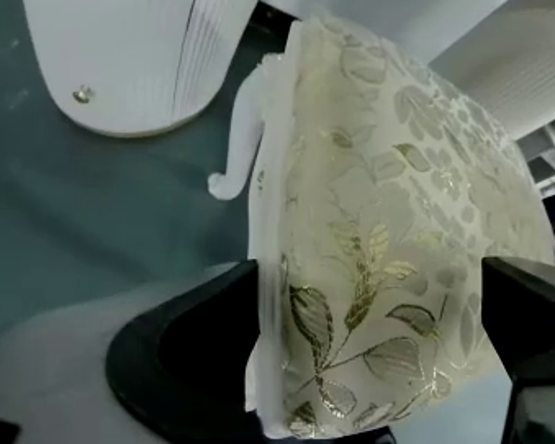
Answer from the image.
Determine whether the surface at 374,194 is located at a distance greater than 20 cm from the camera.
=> No.
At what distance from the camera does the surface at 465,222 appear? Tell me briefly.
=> Roughly 10.6 cm from the viewpoint.
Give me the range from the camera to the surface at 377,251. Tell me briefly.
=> 9.7 cm or so.
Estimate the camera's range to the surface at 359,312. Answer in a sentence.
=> Its depth is about 9.3 cm.
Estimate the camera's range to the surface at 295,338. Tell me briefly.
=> Estimated at 8.9 cm.
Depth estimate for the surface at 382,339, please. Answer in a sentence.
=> It's roughly 9.3 cm from the lens.
